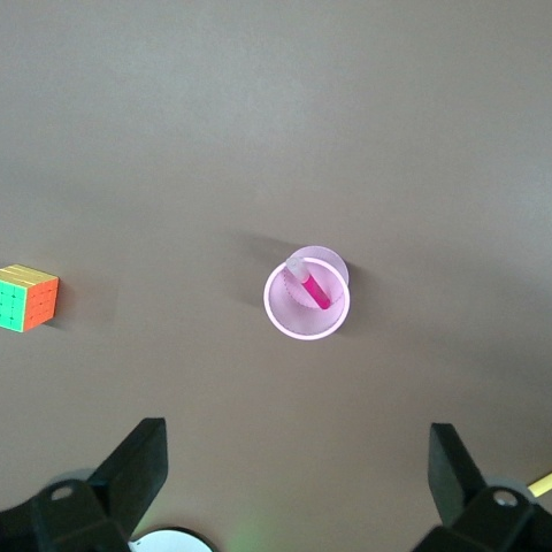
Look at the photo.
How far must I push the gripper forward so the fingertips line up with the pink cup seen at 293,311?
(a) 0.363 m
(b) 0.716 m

a

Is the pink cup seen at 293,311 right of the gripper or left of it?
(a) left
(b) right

a

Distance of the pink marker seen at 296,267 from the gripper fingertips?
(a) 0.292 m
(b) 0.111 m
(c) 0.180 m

a

